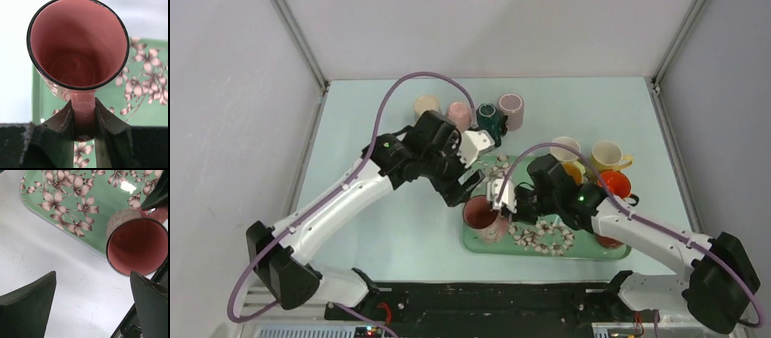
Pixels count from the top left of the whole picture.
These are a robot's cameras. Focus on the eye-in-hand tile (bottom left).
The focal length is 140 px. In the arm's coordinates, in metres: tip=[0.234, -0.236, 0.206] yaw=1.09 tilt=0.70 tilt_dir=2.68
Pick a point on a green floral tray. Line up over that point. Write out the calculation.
Green floral tray: at (86, 202)
Where the gripper would land: (95, 250)
Offset right in the picture ≈ -0.020 m
Offset up in the picture ≈ 0.109 m
Picture right, in the arm's axes = (cos(yaw), sin(yaw)) = (cos(1.09), sin(1.09)) = (0.462, 0.887)
Picture up, in the arm's axes = (-sin(yaw), cos(yaw)) = (-0.887, 0.462)
Move = offset right * picture right + offset up * picture up = -0.020 * (0.462, 0.887) + 0.109 * (-0.887, 0.462) = (-0.106, 0.033) m
New position = tip + move = (0.234, -0.236) + (-0.106, 0.033) = (0.128, -0.203) m
Distance to move = sqrt((-0.106)^2 + 0.033^2) = 0.111 m
Already lined up (within 0.02 m)? 0.111 >= 0.02, so no
